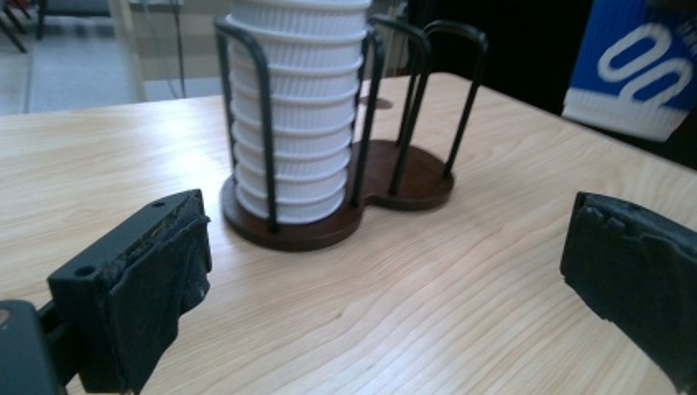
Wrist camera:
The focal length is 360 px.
The spot at pixel (530,259) lies at roughly 10 in from the camera.
Of the spot at pixel (191,41) and the spot at pixel (365,145), the shallower in depth is the spot at pixel (365,145).
The picture puts the spot at pixel (586,323) at a depth of 8 in.
The distance from the camera to the spot at pixel (530,188) comes out to 14 in.
